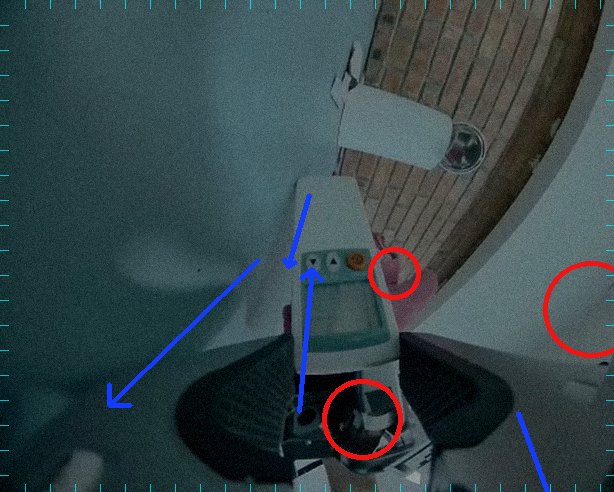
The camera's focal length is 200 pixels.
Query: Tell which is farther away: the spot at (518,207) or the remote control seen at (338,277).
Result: the spot at (518,207)
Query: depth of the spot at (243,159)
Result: 3.8 inches
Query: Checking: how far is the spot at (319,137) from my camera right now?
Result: 9.1 inches
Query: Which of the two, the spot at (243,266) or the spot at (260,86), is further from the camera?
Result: the spot at (243,266)
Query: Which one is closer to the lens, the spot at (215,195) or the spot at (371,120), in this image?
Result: the spot at (215,195)
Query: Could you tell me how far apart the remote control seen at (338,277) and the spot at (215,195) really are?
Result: 2.7 inches
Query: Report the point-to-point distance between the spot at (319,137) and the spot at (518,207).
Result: 29.4 inches
